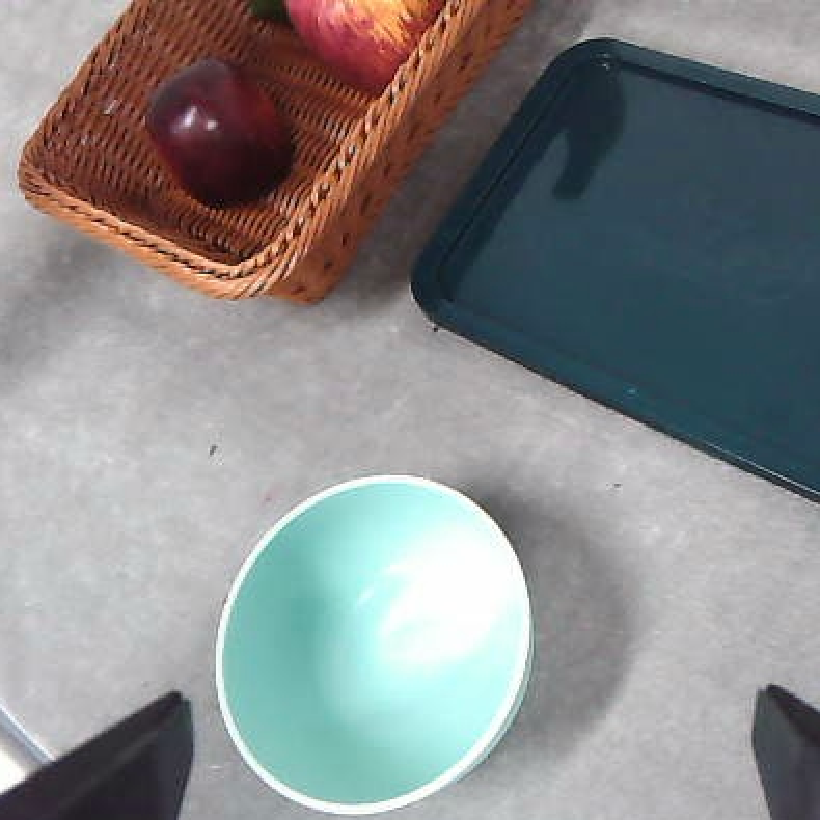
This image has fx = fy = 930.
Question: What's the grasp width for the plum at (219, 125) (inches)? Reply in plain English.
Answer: That'd be about 2.4 inches.

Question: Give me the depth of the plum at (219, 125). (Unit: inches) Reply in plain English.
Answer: Somewhere near 17.6 inches.

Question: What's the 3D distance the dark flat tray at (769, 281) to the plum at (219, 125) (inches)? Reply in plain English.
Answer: Estimated: 10.4 inches.

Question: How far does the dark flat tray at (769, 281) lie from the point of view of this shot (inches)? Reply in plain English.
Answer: The camera is 15.2 inches from the dark flat tray at (769, 281).

